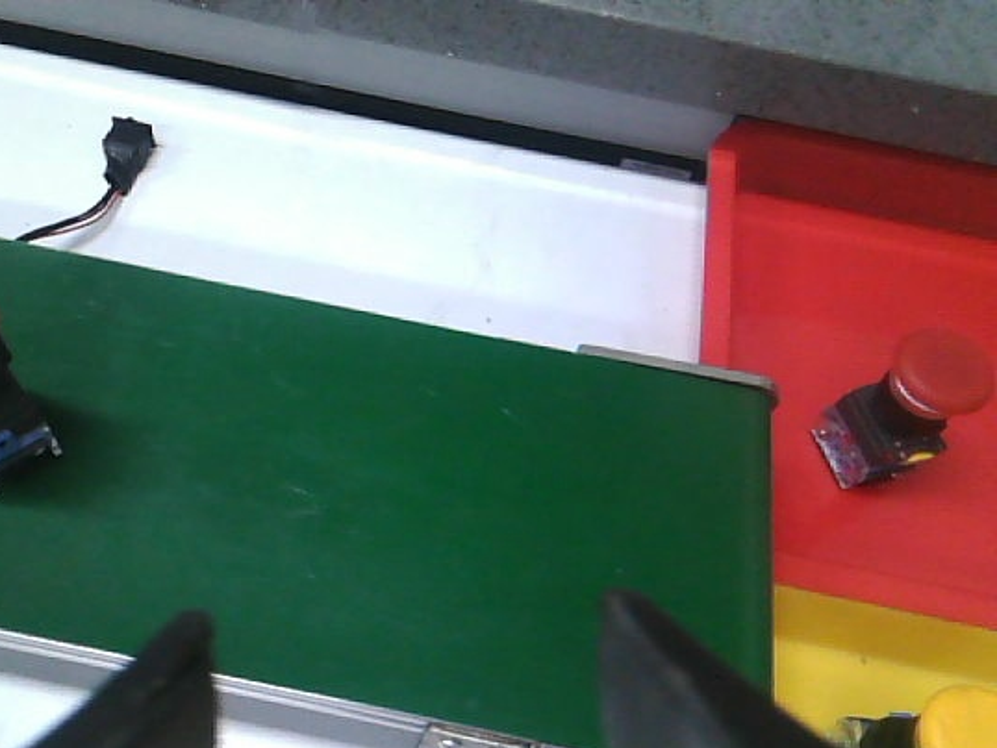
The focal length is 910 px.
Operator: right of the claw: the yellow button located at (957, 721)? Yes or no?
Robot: yes
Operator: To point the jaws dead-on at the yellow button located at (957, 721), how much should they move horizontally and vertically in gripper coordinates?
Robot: right 17 cm / down 12 cm
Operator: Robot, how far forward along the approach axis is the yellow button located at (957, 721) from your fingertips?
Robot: 14 cm
